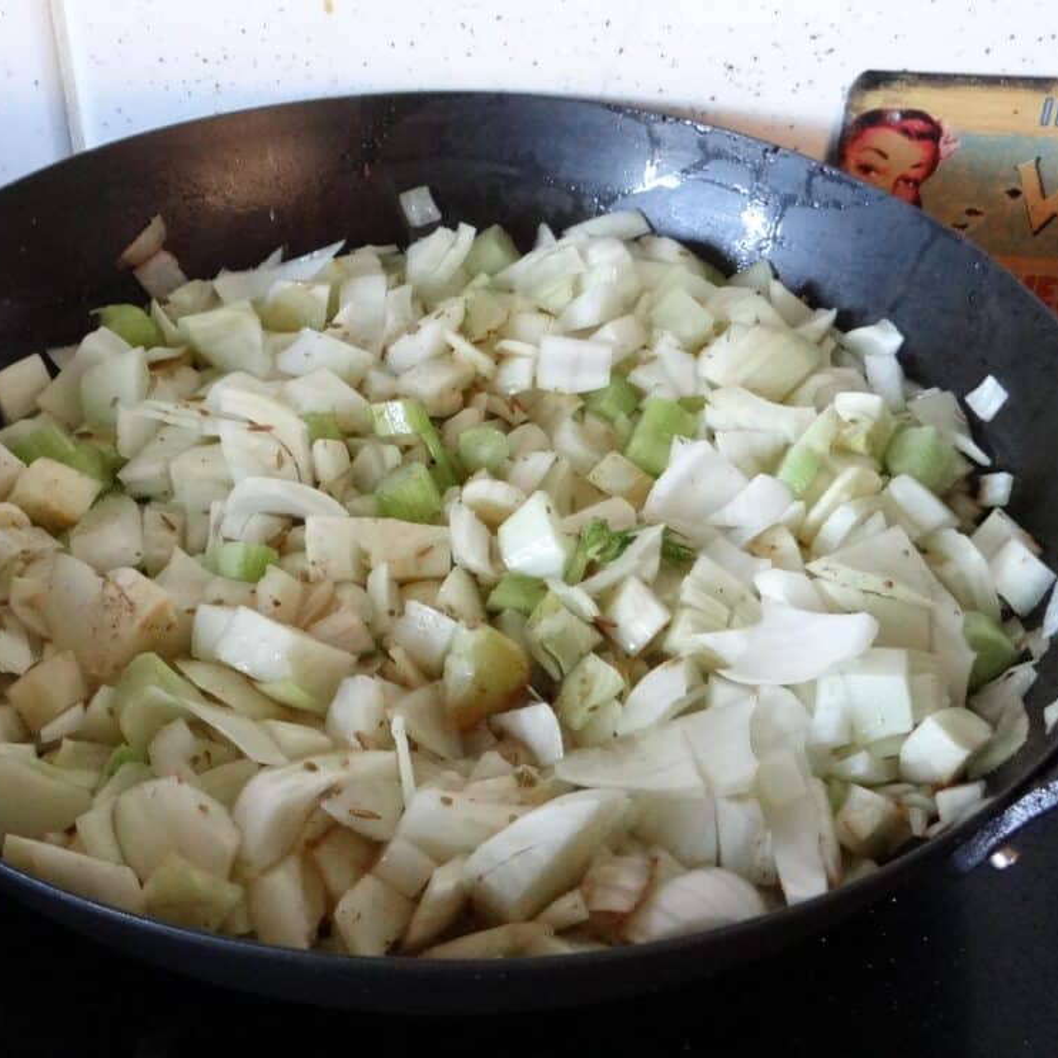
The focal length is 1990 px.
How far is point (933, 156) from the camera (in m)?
0.520
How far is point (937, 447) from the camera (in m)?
0.475
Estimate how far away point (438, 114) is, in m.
0.525
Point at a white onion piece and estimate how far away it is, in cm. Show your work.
Pixel: (790, 645)
Edge pixels: (707, 648), (879, 630)
Span in pixels = sqrt((879 - 707)^2 + (648 - 630)^2) = 173 px
Actual span ≈ 3.7 cm
Depth = focal length * actual span / span in pixels = 1990 * 3.7 / 173 = 42.6 cm
